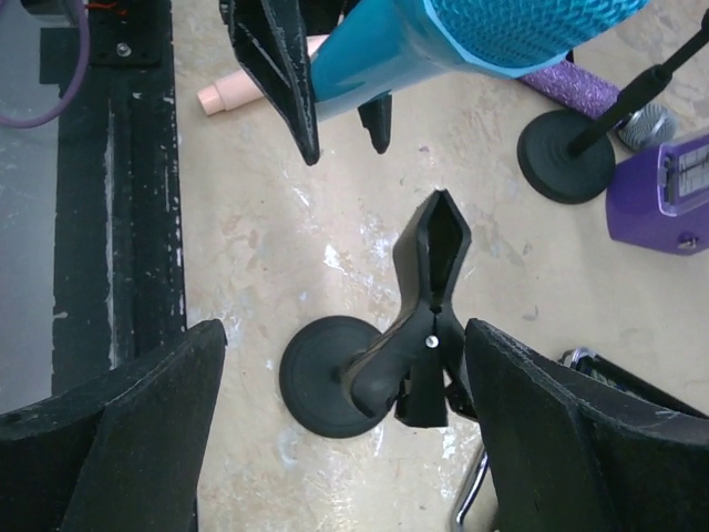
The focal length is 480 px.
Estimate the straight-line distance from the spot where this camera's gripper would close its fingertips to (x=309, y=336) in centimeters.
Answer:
30.0

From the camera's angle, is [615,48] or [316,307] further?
[615,48]

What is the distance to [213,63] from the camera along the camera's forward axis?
1.673 ft

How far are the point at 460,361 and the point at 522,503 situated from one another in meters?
0.055

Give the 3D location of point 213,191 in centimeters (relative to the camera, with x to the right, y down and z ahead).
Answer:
(-14.0, -7.4, 47.3)

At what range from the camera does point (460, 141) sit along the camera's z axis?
1.727ft

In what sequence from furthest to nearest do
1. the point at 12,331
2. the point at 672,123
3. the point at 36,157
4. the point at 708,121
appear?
the point at 708,121
the point at 672,123
the point at 36,157
the point at 12,331

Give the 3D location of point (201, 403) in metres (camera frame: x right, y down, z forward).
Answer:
(-0.039, 0.035, 0.121)

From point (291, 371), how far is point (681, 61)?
405mm

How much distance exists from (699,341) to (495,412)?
1.653ft

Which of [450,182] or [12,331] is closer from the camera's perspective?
[12,331]

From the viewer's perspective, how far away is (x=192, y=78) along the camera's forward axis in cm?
50.3

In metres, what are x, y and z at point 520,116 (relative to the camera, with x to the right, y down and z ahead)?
(0.186, -0.168, 0.545)

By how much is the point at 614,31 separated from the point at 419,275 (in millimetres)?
607

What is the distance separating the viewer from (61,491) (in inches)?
2.40

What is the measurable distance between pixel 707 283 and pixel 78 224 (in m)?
0.648

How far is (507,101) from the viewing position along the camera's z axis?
548 millimetres

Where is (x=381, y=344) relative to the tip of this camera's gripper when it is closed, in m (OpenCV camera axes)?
(0.013, -0.003, 0.009)

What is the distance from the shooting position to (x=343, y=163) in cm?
50.0

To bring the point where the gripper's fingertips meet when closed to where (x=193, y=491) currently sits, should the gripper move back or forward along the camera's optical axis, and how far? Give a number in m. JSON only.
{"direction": "back", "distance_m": 0.033}

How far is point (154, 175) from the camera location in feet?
1.529

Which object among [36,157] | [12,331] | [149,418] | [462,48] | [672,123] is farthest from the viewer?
[672,123]

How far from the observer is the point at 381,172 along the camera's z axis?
503 millimetres

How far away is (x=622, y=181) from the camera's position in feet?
1.700

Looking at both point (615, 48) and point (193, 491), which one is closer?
point (193, 491)

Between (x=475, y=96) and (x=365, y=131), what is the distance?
0.137 m

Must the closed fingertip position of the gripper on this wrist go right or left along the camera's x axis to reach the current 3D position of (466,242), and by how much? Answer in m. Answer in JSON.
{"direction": "right", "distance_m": 0.040}
